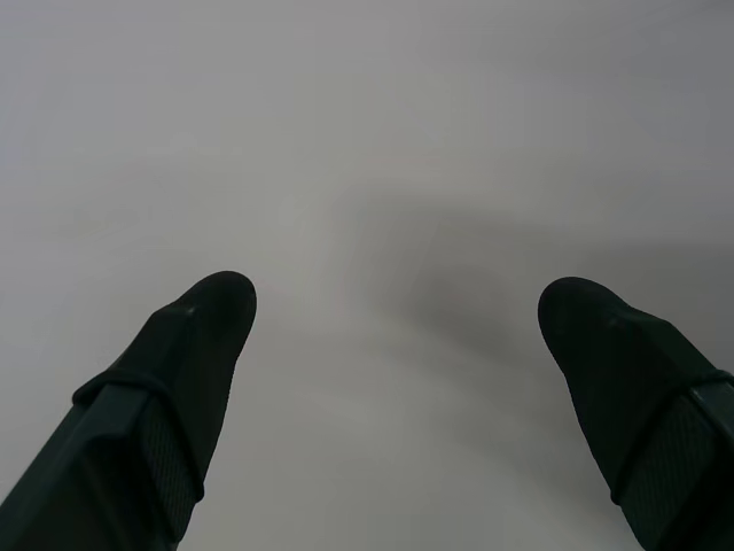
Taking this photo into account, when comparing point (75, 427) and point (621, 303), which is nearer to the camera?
point (75, 427)

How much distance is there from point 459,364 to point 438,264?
0.033m

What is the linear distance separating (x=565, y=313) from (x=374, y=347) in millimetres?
56

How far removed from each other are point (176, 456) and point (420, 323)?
81mm

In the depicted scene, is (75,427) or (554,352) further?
(554,352)

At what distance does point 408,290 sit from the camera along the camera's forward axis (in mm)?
138

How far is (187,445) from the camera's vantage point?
0.219ft

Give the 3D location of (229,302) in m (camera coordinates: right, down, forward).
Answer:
(-0.028, 0.005, 0.091)

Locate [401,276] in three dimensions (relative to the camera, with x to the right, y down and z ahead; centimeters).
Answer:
(1.1, 0.0, 14.1)

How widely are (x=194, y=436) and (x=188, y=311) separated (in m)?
0.020

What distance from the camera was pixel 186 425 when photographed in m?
0.066

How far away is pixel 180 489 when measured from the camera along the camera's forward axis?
67mm

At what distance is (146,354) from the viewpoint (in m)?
0.065

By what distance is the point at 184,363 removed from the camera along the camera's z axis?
0.066 m

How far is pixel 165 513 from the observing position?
64 millimetres

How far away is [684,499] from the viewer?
0.197 feet

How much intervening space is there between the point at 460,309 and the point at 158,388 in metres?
0.088

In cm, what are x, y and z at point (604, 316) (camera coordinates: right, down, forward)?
(4.2, 0.7, 7.9)

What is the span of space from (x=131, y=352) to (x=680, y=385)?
0.257 feet

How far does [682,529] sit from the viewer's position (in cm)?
6.1
